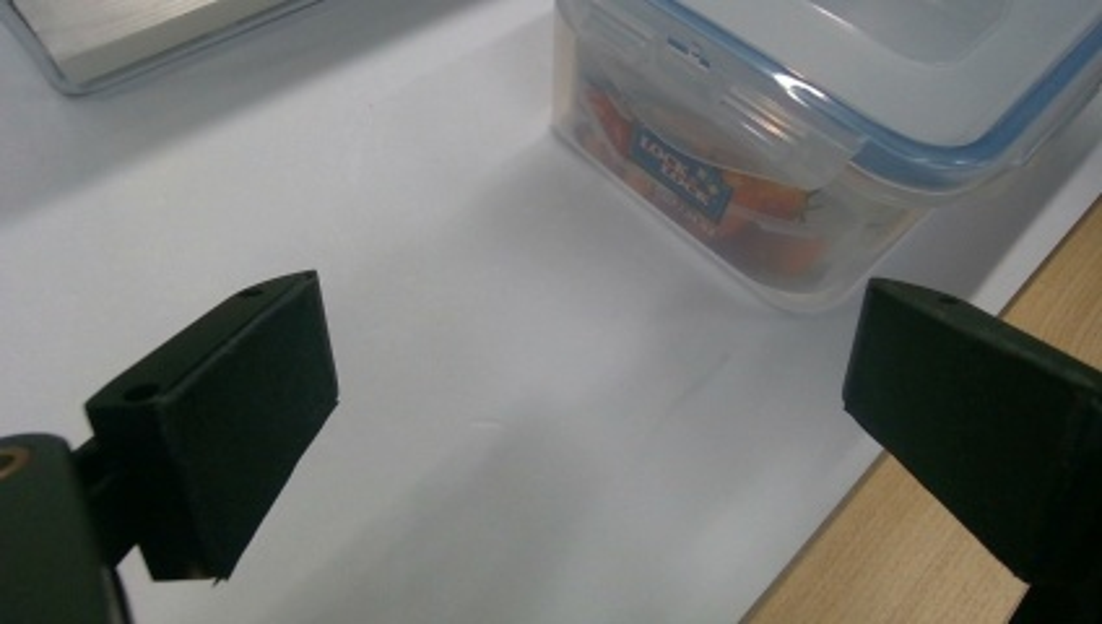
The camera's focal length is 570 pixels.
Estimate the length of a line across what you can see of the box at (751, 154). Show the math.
True size: about 11.6 cm
Edge pixels: (591, 154), (1033, 154)
Size in pixels = 1033 - 591 = 442 px
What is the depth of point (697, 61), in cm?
13.0
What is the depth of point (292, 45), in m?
0.219
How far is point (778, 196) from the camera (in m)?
0.142
